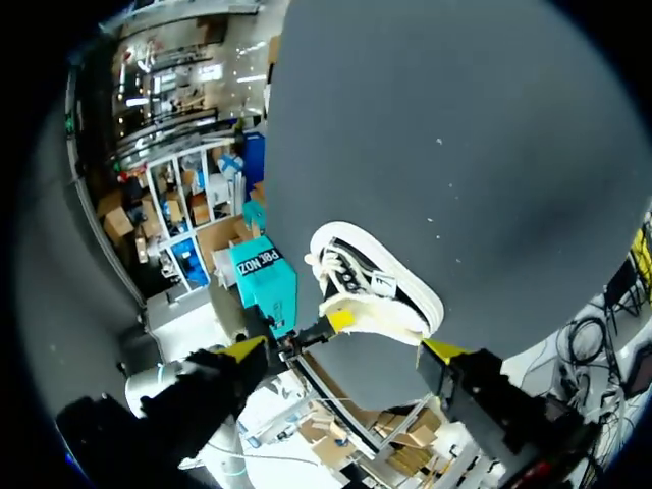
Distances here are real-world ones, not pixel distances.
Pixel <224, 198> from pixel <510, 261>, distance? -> 8.9 feet.
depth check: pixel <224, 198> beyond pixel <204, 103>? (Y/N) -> N.
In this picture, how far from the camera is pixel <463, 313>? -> 0.8 feet.
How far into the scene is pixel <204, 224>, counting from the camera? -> 8.3 feet.
